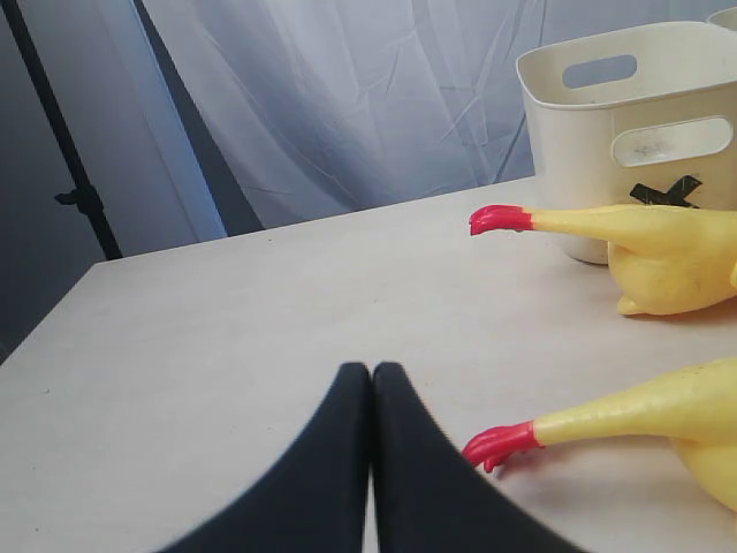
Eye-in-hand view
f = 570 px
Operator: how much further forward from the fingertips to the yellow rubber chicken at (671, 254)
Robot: 25.5 cm
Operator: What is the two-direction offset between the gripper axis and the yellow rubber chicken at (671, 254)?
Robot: 20.1 cm to the right, then 6.4 cm down
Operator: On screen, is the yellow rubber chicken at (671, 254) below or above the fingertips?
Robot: above
